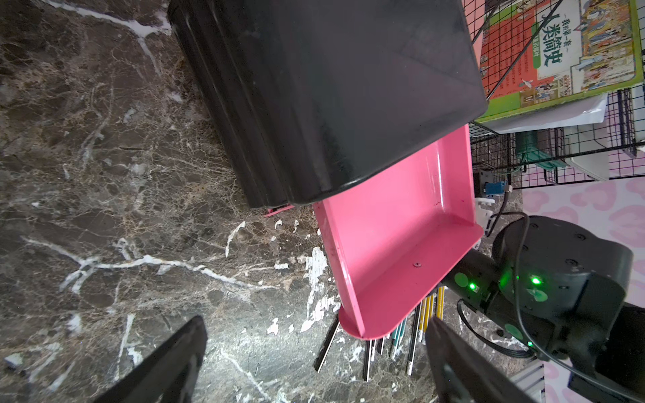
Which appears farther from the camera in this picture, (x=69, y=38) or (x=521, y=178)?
(x=521, y=178)

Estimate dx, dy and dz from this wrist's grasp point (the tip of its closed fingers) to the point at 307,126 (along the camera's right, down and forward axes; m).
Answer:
(-0.004, -0.085, 0.017)

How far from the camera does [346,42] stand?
4.72 inches

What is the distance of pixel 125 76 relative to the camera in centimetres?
22.5

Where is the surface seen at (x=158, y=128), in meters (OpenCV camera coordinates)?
(-0.163, -0.072, 0.236)

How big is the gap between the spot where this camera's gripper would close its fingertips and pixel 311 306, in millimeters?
227

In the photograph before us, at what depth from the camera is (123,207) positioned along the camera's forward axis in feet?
0.720

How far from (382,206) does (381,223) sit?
0.016m

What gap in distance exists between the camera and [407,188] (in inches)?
8.84

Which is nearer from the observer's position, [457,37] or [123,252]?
[457,37]

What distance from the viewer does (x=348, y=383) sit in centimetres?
32.9

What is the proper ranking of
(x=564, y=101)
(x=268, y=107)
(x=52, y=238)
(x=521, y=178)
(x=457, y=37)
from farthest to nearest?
(x=521, y=178) → (x=564, y=101) → (x=52, y=238) → (x=457, y=37) → (x=268, y=107)

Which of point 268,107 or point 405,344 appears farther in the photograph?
point 405,344

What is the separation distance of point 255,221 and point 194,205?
0.068m

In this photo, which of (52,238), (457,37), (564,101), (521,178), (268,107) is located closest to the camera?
(268,107)

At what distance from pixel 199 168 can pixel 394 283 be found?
0.229 meters

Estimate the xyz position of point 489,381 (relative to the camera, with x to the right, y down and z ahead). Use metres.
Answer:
(0.051, 0.049, 0.065)

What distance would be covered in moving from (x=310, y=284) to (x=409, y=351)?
0.751 feet

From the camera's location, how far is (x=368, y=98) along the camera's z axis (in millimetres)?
125

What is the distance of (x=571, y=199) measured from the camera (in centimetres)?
61.8

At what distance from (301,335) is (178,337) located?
10.00 inches

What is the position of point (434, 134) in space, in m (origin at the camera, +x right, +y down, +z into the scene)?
(0.079, -0.041, 0.150)

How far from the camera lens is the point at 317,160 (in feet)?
0.379

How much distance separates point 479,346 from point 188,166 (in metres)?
0.633

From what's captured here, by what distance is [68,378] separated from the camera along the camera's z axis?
197mm

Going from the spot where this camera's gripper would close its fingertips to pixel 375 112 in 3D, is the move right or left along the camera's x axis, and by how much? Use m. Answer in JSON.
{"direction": "right", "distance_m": 0.033}

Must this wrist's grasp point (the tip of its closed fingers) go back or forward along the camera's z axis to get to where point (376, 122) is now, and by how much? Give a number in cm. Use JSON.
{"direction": "forward", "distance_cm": 3.1}
